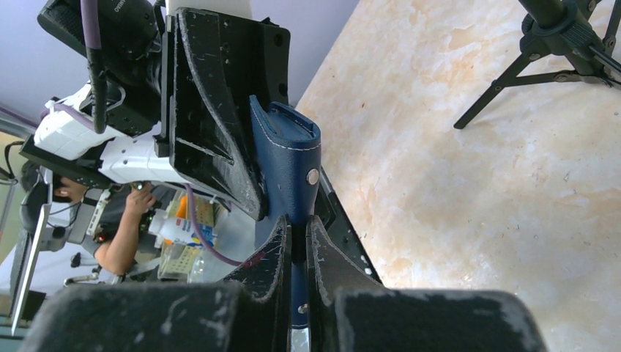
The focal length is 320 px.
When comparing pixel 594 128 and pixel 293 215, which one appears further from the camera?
pixel 594 128

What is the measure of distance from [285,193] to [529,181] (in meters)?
0.21

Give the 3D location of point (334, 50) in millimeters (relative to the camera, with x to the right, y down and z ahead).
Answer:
(46, -251, 623)

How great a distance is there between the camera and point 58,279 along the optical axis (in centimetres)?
280.4

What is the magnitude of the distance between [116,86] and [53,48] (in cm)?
45.8

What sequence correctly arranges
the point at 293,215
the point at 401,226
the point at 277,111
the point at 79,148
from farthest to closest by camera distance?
the point at 79,148
the point at 401,226
the point at 277,111
the point at 293,215

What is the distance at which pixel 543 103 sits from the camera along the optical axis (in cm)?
25.0

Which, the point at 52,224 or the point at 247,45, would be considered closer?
the point at 247,45

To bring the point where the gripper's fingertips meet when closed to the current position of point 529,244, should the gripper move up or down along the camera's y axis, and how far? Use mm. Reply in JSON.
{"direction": "down", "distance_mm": 27}

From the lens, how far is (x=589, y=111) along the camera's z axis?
8.71 inches

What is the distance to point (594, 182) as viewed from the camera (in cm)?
20.5

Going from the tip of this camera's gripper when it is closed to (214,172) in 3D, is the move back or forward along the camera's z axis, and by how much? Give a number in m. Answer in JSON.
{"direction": "forward", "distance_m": 0.046}

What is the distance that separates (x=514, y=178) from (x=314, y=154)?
0.670 ft

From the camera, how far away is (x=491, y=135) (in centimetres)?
27.9

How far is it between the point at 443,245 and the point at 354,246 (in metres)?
0.12

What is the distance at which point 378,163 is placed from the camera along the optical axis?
1.295ft

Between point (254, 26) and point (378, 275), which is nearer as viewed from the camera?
point (254, 26)

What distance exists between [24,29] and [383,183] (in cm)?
66.4

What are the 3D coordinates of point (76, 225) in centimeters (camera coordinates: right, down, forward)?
(-54.6, 11.0, 72.9)

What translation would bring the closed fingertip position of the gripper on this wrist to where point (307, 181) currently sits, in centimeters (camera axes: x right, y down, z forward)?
(0.3, -1.9, -2.3)

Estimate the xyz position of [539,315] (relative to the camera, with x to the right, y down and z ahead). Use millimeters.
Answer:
(150, 90, 205)

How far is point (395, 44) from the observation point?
0.45m

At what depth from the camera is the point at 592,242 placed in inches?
7.71

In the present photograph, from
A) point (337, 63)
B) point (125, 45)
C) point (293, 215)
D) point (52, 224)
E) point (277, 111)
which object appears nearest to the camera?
point (293, 215)

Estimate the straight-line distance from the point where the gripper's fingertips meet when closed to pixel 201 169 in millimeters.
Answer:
87

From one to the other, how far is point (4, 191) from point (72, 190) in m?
2.17

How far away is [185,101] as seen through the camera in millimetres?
187
